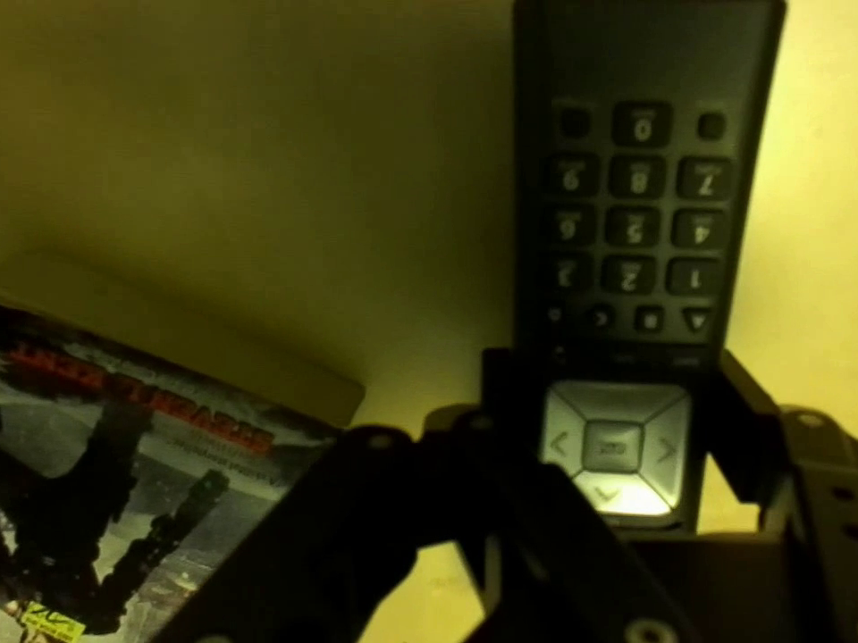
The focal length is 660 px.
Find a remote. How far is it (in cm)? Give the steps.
Location: (644, 72)
Endpoints: (517, 263), (736, 263)
Apparent span = 736 - 517 = 219 px
Real span ~ 4.3 cm
Depth = focal length * real span / apparent span = 660 * 4.3 / 219 = 13.0 cm
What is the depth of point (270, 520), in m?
0.097
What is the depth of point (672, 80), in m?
0.119
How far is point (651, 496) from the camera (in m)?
0.148
